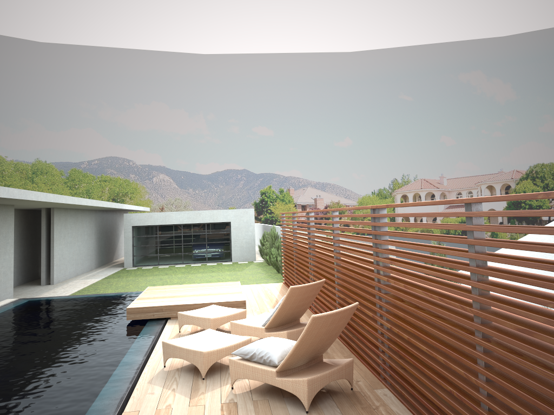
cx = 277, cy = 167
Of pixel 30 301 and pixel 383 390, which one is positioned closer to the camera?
pixel 383 390

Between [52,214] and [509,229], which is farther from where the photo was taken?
[52,214]

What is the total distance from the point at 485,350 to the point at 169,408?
2823 millimetres

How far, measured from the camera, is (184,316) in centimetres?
706

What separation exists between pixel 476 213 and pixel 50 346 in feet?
20.2

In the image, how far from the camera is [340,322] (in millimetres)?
4437

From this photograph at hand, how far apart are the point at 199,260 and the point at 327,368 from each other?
21.5 meters

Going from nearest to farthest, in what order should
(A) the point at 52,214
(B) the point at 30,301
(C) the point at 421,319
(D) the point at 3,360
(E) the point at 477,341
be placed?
(E) the point at 477,341 → (C) the point at 421,319 → (D) the point at 3,360 → (B) the point at 30,301 → (A) the point at 52,214

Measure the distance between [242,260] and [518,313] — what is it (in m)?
23.4

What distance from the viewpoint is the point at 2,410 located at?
4414mm

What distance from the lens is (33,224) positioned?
20.5 meters

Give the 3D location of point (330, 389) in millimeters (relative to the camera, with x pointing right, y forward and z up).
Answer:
(515, 4578, -2127)

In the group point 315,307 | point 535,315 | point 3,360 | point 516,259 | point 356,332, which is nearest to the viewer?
point 535,315

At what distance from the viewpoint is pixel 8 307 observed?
999 centimetres

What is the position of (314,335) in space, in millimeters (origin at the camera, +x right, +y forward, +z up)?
(333, 4228, -1491)

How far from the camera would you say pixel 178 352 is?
529 centimetres

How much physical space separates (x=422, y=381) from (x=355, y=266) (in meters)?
1.87

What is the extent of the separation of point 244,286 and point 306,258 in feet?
11.2

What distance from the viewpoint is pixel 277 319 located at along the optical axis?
5.97m

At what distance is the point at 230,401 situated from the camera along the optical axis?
439 centimetres

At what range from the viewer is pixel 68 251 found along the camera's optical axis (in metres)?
20.5

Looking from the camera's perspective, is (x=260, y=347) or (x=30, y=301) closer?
(x=260, y=347)

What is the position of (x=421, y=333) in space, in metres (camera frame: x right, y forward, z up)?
(1.13, 3.75, -1.30)
